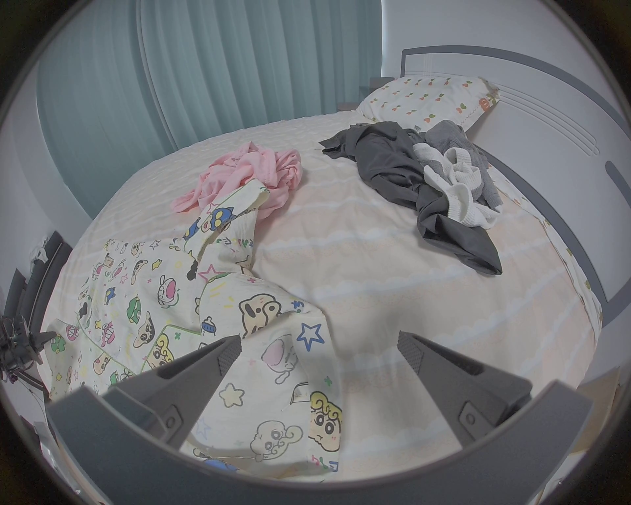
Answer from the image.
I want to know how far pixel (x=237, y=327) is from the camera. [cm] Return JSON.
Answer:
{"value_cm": 13.6}
